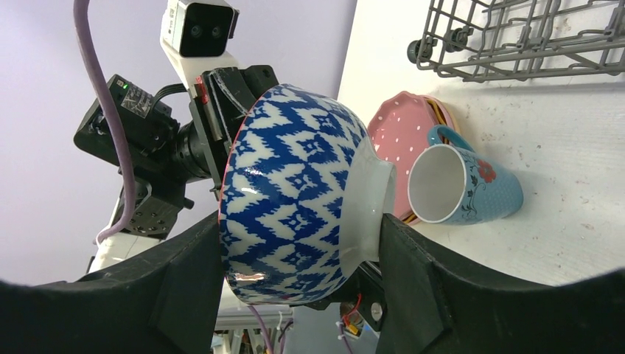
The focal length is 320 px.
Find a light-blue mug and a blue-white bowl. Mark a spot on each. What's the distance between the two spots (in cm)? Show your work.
Light-blue mug: pixel (465, 192), depth: about 29.4 cm
Blue-white bowl: pixel (309, 191), depth: about 11.9 cm
Difference in the image plane: about 14.4 cm
Depth difference = 29.4 - 11.9 = 17.5 cm
Distance = sqrt(difference in the image plane^2 + depth difference^2) = sqrt(14.4^2 + 17.5^2) = 22.7 cm
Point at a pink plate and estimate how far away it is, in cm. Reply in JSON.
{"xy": [402, 122], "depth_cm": 48.1}
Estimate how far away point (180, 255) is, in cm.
8.9
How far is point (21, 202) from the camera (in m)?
0.651
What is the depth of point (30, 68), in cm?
60.7
